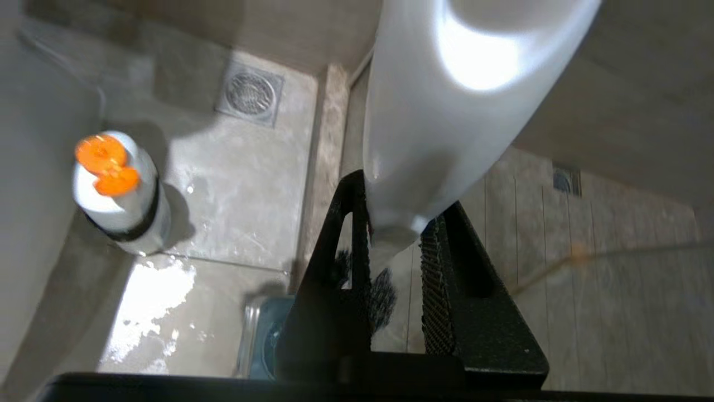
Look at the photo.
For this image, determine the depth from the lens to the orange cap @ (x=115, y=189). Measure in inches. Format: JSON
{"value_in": 10}
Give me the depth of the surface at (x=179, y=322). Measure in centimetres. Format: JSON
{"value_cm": 49}
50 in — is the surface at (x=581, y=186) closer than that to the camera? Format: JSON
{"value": true}
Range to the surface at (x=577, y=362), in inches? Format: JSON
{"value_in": 28}
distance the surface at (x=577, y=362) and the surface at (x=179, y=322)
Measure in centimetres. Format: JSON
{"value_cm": 72}
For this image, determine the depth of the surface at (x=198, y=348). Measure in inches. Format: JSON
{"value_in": 19}
